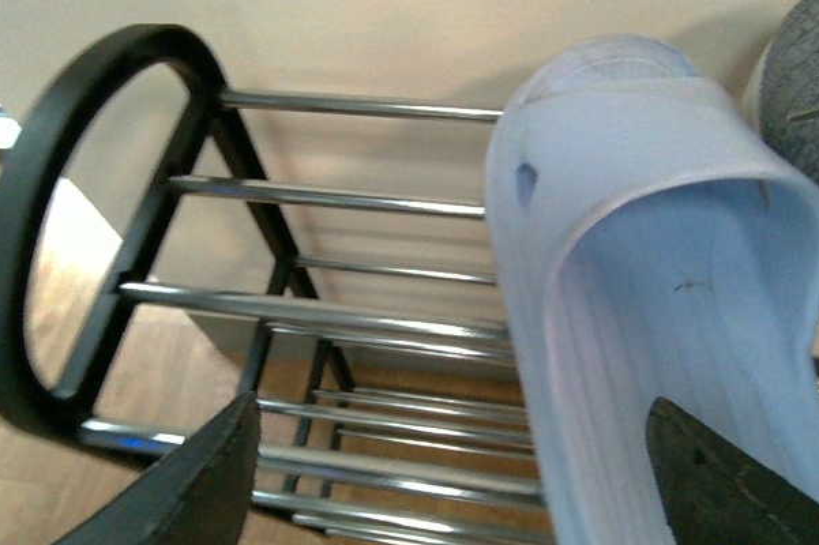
Q: Left or right of the claw is the grey knit sneaker @ (808, 86)?
A: right
Q: Does the robot need to move its hand up or down, as its camera sees things, to point at the grey knit sneaker @ (808, 86)?
A: up
Q: how much further does the gripper need to advance to be level with the grey knit sneaker @ (808, 86)
Roughly is fine. Say it as you would aloud.
A: twelve centimetres
